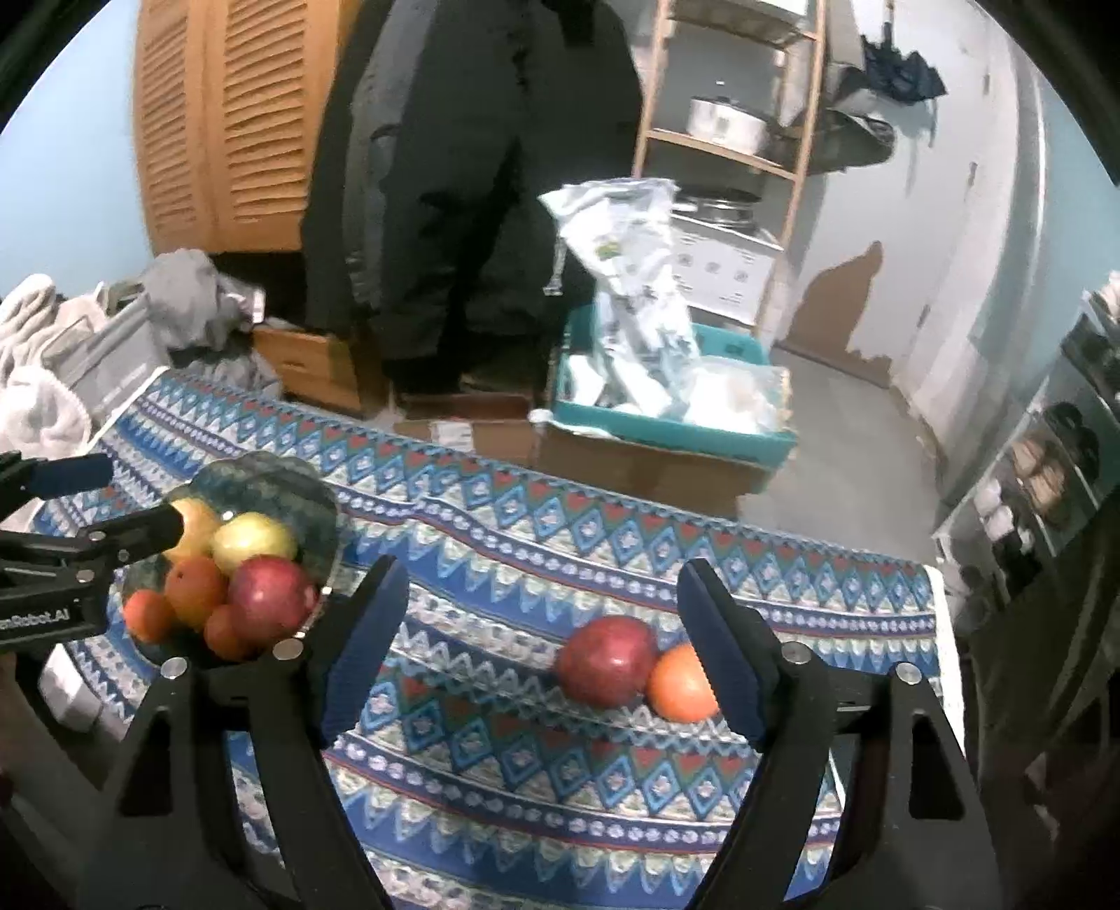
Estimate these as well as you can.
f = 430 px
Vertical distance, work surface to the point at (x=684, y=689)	4.4 centimetres
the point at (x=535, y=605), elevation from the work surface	0.0 centimetres
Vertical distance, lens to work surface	32.5 centimetres
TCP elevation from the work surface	20.8 centimetres
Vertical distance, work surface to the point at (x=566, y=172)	22.9 centimetres
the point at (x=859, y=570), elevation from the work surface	3.1 centimetres
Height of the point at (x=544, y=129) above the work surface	29.1 centimetres
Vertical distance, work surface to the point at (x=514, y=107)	32.1 centimetres
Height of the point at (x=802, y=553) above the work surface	2.8 centimetres
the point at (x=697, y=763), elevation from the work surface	0.0 centimetres
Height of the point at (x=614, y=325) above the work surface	4.6 centimetres
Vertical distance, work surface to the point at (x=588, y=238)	16.3 centimetres
